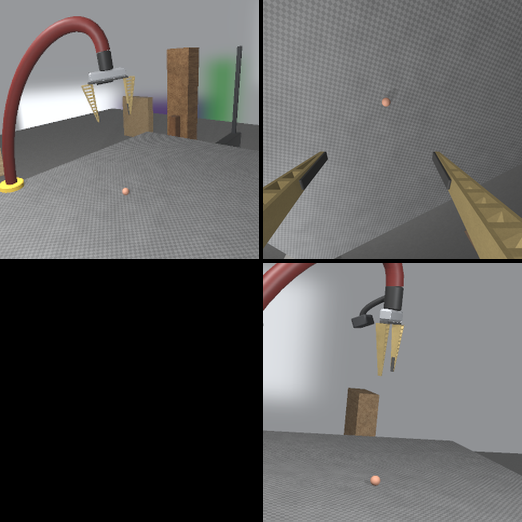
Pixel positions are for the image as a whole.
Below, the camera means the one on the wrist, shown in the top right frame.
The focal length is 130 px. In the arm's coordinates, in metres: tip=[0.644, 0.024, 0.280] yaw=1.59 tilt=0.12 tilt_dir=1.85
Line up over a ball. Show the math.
Ball: at (386, 101)
Where the gripper would land: (376, 104)
Offset right in the image ≈ 0.027 m
Offset up in the image ≈ 0.011 m
Image right, in the arm's axes = (cos(yaw), sin(yaw)) = (cos(1.59), sin(1.59)) = (-0.019, 1.000)
Image up, in the arm's axes = (-sin(yaw), cos(yaw)) = (-1.000, -0.019)
Move = offset right * image right + offset up * image up = 0.027 * (-0.019, 1.000) + 0.011 * (-1.000, -0.019) = (-0.012, 0.027) m
Target = tip + move = (0.644, 0.024) + (-0.012, 0.027) = (0.632, 0.051) m
Distance to move = sqrt((-0.012)^2 + 0.027^2) = 0.030 m
Lined up already (within 0.02 m)? 0.030 >= 0.02, so no
